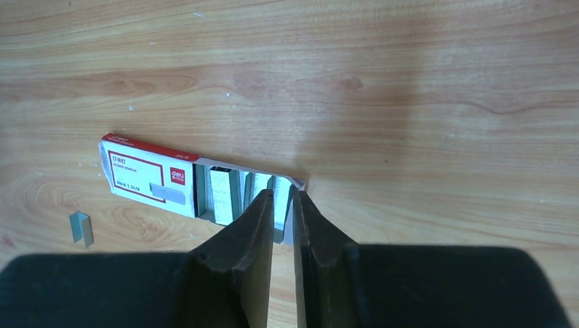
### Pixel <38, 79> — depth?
20.2 centimetres

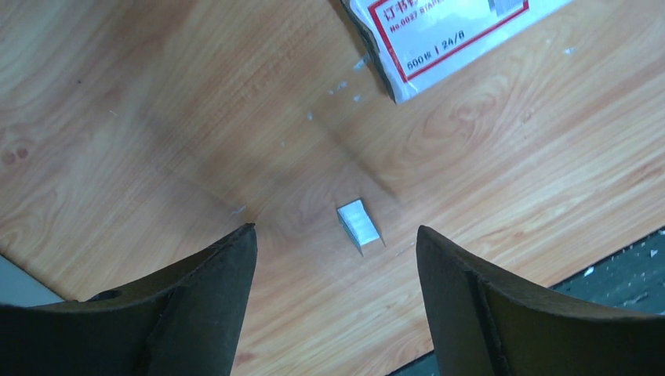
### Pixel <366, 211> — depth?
15.7 centimetres

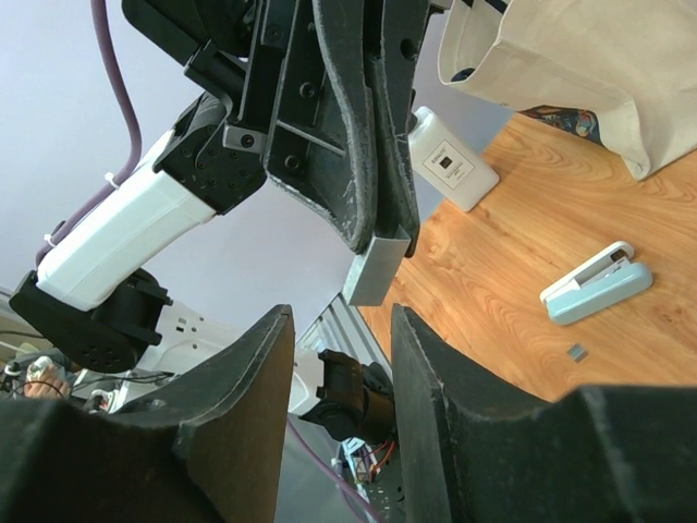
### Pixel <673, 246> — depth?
46.8 centimetres

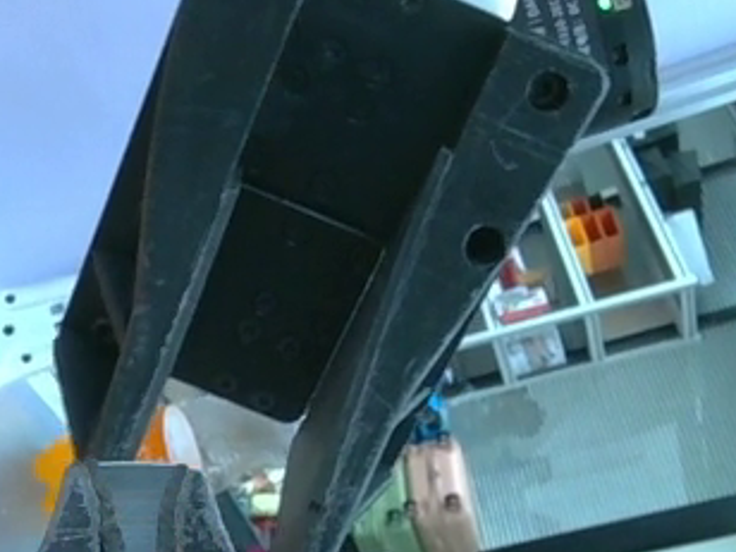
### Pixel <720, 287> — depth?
452.3 centimetres

